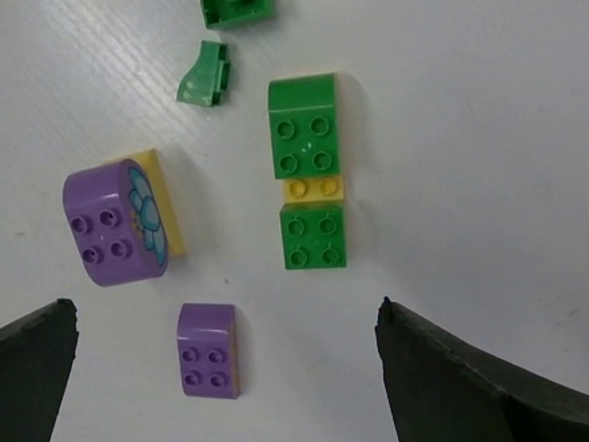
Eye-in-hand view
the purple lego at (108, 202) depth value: 25.1 cm
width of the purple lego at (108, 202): 4.6 cm
